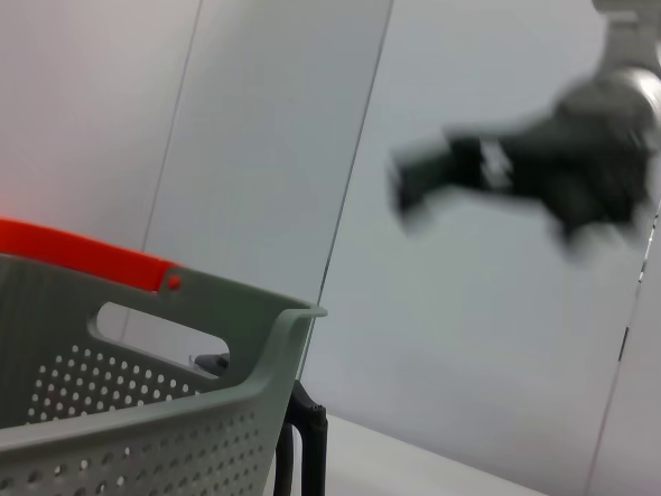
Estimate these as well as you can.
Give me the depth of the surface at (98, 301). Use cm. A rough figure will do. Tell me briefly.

Approximately 46 cm.

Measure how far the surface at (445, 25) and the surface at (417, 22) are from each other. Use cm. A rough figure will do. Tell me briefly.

Somewhere around 4 cm.

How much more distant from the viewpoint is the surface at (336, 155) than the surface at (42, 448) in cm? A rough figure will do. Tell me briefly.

71 cm, approximately.

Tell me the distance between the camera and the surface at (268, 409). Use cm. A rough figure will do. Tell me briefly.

Estimated at 34 cm.

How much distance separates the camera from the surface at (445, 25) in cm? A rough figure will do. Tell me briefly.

Looks like 92 cm.

